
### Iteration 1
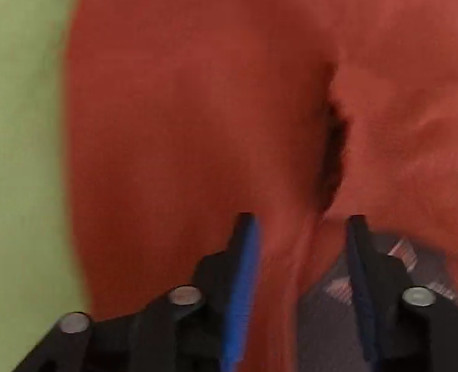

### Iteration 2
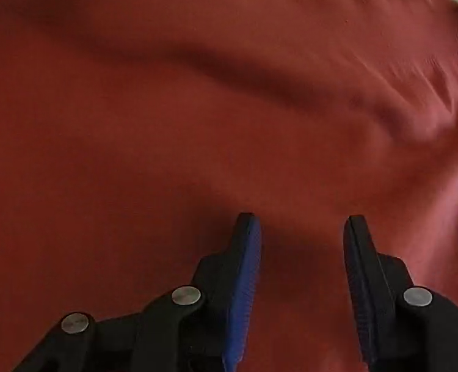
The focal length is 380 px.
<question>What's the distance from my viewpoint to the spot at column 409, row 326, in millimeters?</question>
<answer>72 mm</answer>
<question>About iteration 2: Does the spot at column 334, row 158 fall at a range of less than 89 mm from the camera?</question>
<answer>No</answer>
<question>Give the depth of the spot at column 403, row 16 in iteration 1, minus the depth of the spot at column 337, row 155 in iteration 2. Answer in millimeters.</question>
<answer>59 mm</answer>
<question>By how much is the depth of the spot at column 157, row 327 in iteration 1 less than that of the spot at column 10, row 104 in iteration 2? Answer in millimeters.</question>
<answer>64 mm</answer>
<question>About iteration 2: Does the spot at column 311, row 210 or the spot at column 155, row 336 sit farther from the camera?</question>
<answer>The spot at column 311, row 210</answer>
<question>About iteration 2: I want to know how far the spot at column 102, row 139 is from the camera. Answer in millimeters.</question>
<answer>141 mm</answer>
